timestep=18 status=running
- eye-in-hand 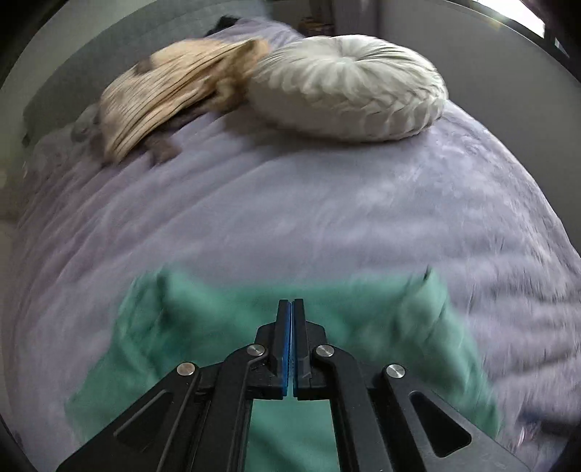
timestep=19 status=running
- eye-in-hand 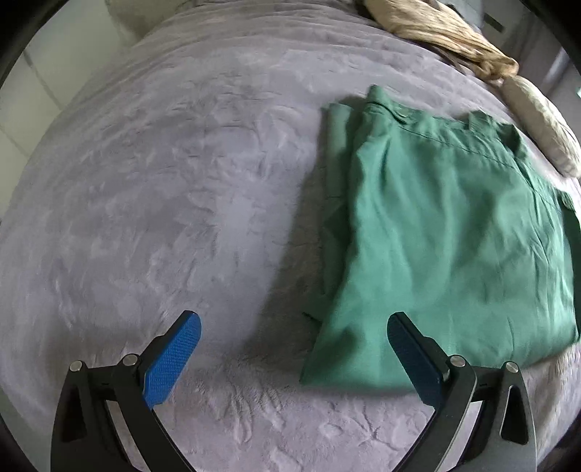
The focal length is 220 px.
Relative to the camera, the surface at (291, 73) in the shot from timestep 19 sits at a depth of 240 millimeters.
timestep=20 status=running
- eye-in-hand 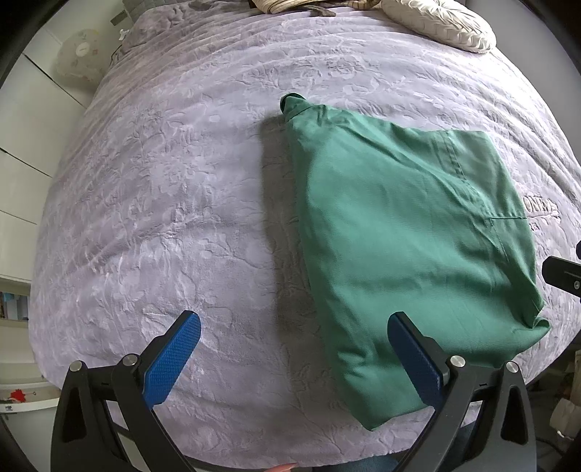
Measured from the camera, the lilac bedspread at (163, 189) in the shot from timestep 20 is 271 millimeters away.
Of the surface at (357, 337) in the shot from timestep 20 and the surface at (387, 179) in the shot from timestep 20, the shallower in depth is the surface at (357, 337) in the shot from timestep 20.
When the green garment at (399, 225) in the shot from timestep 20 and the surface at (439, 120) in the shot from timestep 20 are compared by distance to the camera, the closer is the green garment at (399, 225) in the shot from timestep 20.
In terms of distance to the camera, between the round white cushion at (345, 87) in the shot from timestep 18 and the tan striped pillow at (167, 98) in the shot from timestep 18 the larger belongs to the tan striped pillow.
